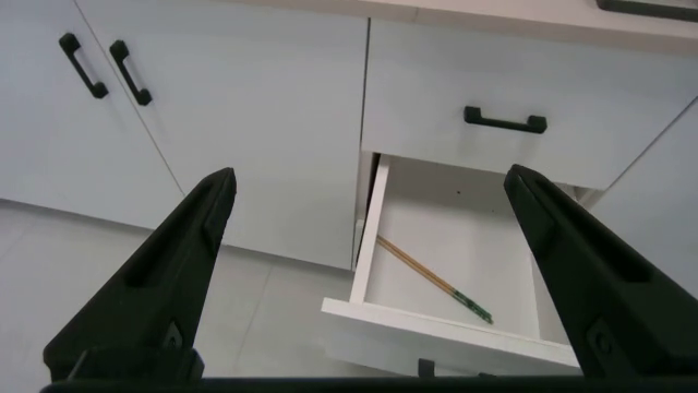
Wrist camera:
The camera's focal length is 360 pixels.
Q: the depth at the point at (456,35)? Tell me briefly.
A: Roughly 0.373 meters.
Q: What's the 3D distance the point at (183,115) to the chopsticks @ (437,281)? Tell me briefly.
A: Around 0.482 meters, point to point.
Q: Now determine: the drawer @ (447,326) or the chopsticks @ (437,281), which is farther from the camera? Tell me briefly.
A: Looks like the chopsticks.
